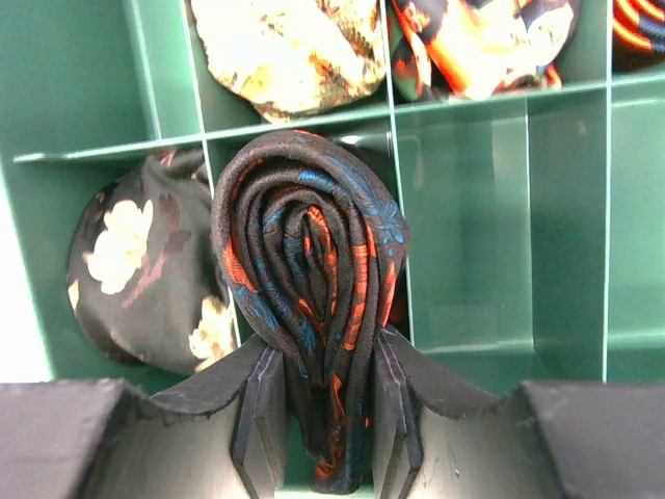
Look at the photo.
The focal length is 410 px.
1. How much distance separates the camera from the tightly rolled necktie seen at <312, 281>? (in cm) Number only.
11
2. Can you tell me which is farther away, point <496, 184> or point <379, 231>?
point <496, 184>
3. Need depth of the green plastic divided tray seen at <94, 83> from the camera. (in cm) Number only.
16
4. Tell me the depth offset from point <240, 351> to point <530, 372>. (in cm) Number only.
8
5. Of the two, point <64, 50> and point <430, 146>, which one is farther back?
point <430, 146>
6. I'd like the distance from the camera to point <373, 58>. (in cm) Number only.
13
